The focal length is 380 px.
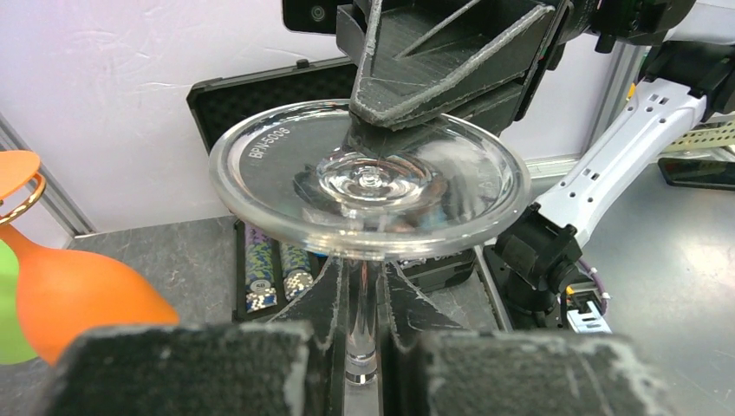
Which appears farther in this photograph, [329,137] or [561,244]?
[561,244]

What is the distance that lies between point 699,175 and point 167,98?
0.925 metres

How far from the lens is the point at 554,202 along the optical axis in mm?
418

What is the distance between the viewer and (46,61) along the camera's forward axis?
543mm

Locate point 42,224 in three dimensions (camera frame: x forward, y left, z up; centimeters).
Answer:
(66.2, 59.2, -2.8)

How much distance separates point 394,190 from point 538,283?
0.377 meters

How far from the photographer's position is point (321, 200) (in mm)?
81

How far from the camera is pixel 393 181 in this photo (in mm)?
89

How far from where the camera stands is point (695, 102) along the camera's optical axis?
1.234ft

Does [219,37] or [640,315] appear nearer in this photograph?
[640,315]

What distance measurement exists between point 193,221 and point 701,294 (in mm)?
810

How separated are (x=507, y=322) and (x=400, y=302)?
1.479 feet

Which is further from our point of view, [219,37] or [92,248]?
[92,248]

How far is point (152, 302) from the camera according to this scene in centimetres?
29.0

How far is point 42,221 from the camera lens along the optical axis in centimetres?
66.5

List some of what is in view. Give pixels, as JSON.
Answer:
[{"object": "stem", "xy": [362, 325]}]

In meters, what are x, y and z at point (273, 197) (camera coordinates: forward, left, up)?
(0.078, 0.021, 0.003)

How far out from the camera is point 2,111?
58.0cm
